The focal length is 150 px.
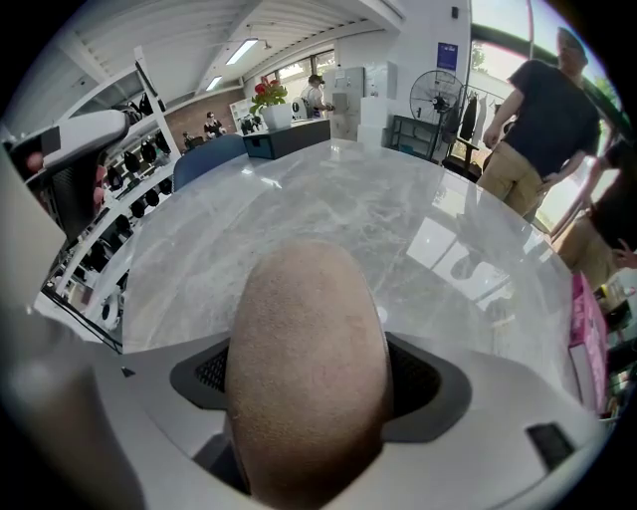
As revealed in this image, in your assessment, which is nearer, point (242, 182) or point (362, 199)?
point (362, 199)

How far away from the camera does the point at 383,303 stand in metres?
0.12

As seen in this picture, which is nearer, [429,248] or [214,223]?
[429,248]

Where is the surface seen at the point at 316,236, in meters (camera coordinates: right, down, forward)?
(0.001, -0.025, 0.165)

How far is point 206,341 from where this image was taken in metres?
0.06

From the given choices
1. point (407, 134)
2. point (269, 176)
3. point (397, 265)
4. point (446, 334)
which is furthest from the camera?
point (407, 134)

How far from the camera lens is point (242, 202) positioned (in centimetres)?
22.8

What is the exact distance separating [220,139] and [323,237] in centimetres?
59.7

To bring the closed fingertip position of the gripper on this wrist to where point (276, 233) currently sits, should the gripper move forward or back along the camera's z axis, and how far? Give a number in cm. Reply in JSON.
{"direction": "forward", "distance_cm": 6.7}

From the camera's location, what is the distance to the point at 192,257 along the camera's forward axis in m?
0.17

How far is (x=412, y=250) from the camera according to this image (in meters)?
0.14

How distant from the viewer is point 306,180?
24.8 centimetres

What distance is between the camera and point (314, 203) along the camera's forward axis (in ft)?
0.67

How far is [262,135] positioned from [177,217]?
27.8 centimetres

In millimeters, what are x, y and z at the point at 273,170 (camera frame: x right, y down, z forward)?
(-92, -195, 297)

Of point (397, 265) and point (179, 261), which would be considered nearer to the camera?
point (397, 265)

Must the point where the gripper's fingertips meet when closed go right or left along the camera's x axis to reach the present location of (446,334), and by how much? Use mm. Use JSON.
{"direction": "right", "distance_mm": 112}

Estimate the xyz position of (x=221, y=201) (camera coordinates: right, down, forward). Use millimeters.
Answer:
(-174, -107, 243)

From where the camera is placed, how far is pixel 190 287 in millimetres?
140

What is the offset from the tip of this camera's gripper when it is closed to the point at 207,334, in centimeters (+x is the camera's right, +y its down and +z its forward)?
(-8.9, 1.3, 0.2)

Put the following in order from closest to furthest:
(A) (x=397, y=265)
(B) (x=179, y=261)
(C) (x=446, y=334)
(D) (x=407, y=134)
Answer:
(C) (x=446, y=334) < (A) (x=397, y=265) < (B) (x=179, y=261) < (D) (x=407, y=134)

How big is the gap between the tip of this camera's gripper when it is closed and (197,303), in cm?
11.5

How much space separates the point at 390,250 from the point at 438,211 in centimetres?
12.1

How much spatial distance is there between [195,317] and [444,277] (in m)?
0.24

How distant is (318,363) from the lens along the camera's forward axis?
0.05 m

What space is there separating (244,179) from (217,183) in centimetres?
8.4

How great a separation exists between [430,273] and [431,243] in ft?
0.14
